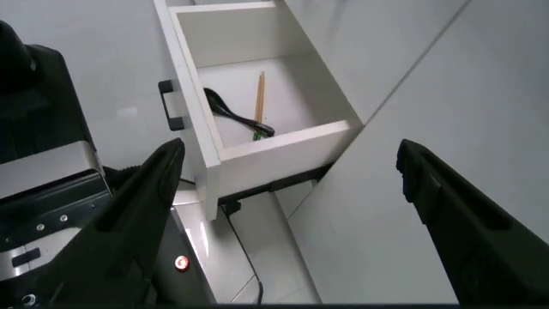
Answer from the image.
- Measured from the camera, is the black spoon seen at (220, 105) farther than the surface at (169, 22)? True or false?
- True
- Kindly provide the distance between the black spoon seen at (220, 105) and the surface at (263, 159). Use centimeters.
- 21.5 cm
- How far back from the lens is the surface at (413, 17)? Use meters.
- 0.277 m
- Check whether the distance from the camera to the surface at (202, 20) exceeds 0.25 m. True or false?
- True
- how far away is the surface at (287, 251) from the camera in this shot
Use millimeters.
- 805 mm
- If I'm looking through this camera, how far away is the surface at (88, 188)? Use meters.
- 0.381 m
